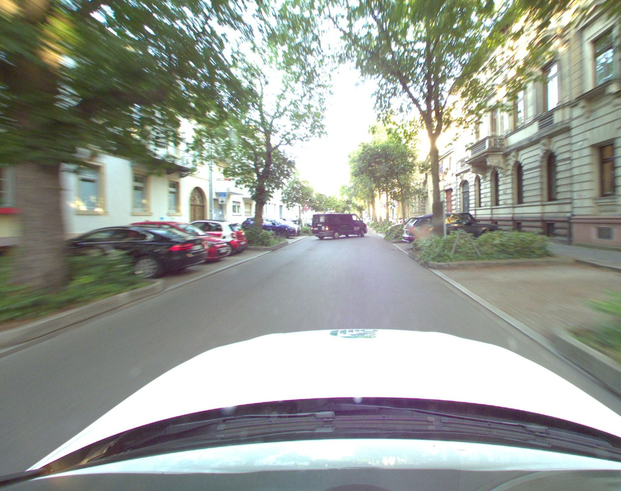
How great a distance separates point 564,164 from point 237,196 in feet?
82.4

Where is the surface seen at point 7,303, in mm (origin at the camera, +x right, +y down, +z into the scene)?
(-4110, 740, 4784)

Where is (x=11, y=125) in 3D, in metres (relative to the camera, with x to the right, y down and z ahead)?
(-4.54, -1.85, 5.06)

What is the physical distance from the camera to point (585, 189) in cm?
958

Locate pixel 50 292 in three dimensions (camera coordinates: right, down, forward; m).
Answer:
(-4.04, 0.69, 5.38)

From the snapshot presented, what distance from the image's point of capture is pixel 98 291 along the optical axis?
5822 mm

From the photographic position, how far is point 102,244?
8.57 metres

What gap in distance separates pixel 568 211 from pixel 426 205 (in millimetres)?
25060

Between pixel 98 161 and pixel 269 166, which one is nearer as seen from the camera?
pixel 98 161

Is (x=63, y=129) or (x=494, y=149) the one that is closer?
(x=63, y=129)

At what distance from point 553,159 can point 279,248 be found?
14.5 metres

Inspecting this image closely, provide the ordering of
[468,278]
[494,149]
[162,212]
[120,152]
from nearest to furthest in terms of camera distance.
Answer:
[120,152]
[468,278]
[494,149]
[162,212]

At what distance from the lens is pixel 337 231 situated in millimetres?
22389

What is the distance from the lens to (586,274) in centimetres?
635

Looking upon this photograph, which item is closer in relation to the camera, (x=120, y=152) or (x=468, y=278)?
(x=120, y=152)

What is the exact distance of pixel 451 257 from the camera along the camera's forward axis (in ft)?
28.6

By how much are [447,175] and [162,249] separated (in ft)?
83.0

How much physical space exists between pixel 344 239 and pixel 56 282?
18265 millimetres

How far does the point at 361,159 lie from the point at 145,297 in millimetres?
14793

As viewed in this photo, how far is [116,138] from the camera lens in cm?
617

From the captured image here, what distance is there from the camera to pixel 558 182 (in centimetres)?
1109

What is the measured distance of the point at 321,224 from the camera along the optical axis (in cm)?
2230

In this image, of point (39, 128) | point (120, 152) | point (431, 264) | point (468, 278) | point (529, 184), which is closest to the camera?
point (39, 128)
